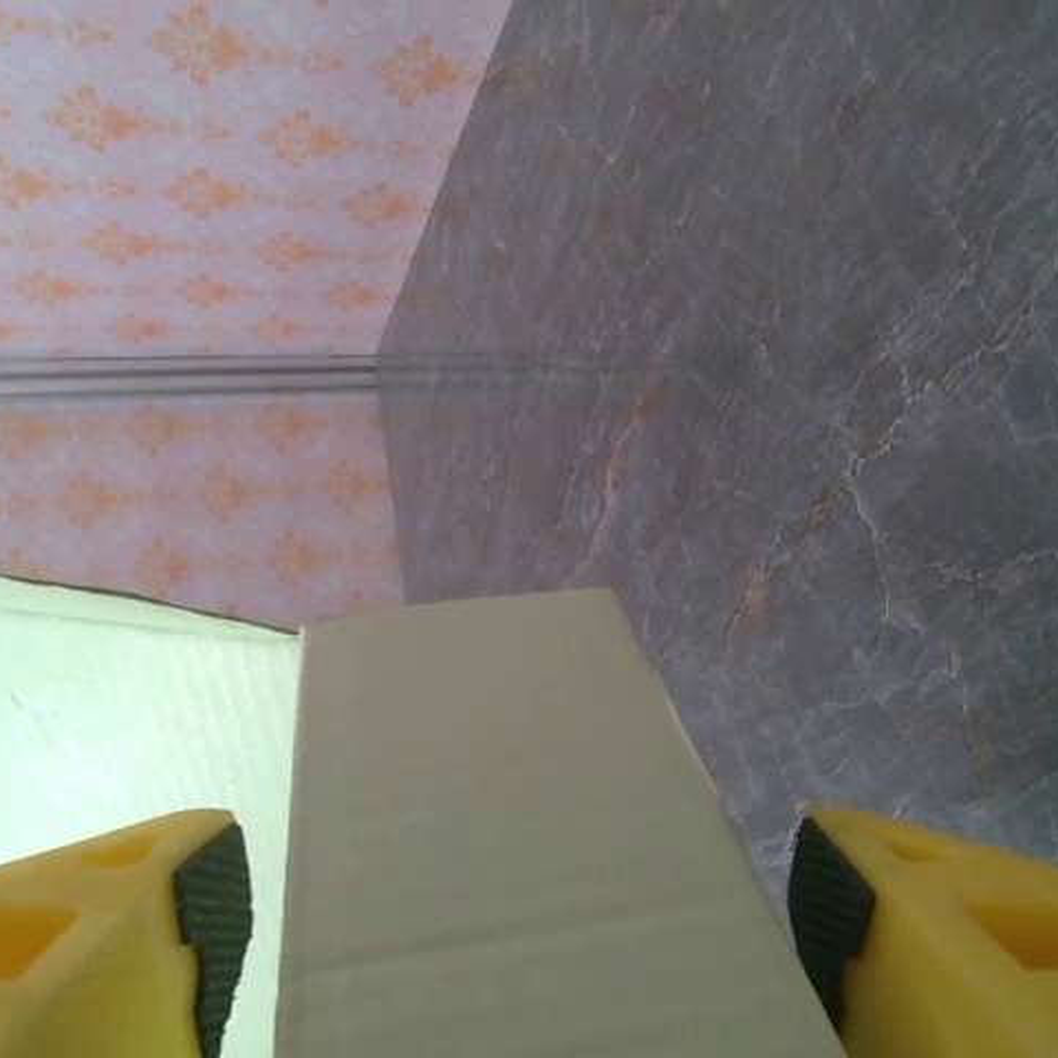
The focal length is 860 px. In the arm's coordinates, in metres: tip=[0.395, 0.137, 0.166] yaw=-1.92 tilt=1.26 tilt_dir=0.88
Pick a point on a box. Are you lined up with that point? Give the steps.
Box: at (501, 869)
Where the gripper would land if lowered straight down: right of the image
Error right in the image ≈ 0.013 m (as if seen from straight overhead; perspective puts the point's pixel left of the landing spot)
Error up in the image ≈ 0.006 m
Image right, in the arm's axes = (cos(yaw), sin(yaw)) = (cos(-1.92), sin(-1.92)) = (-0.342, -0.940)
Image up, in the arm's axes = (-sin(yaw), cos(yaw)) = (0.940, -0.342)
Move = error right × image right + error up × image up = 0.013 × (-0.342, -0.940) + 0.006 × (0.940, -0.342) = (0.001, -0.014) m
New position = tip + move = (0.395, 0.137) + (0.001, -0.014) = (0.396, 0.123) m
Distance to move = √(0.001² + (-0.014)²) = 0.014 m
Lined up (within 0.02 m)? 0.014 < 0.02, so yes
